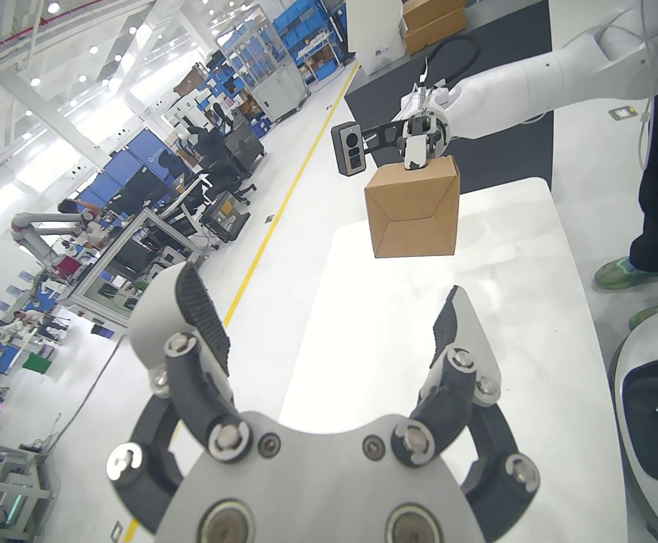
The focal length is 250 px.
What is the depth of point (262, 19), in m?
4.798
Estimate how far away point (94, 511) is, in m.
1.689
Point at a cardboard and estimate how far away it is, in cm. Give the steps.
Position in the image: (451, 23)
Edges: (406, 44), (465, 17)
Apparent size = √((465 - 406)² + (44 - 17)²) = 65 px
Physical size ≈ 21.3 cm
Distance = focal length · physical size / apparent size = 250 · 21.3 / 65 = 81.9 cm
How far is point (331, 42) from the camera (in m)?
5.400
